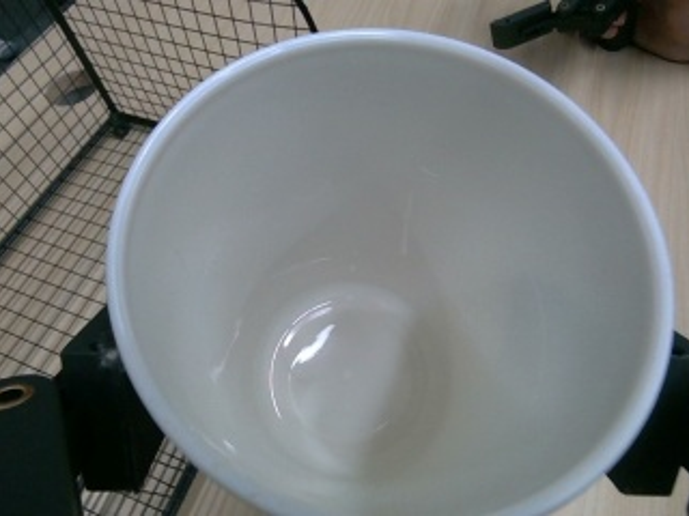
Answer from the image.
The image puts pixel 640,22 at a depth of 0.398 m.
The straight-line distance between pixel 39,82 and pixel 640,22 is 0.537 m.
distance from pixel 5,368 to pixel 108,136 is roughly 0.200 m
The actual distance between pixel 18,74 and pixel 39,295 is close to 0.271 m.
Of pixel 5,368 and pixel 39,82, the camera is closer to pixel 5,368.
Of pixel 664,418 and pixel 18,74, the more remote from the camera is pixel 18,74.
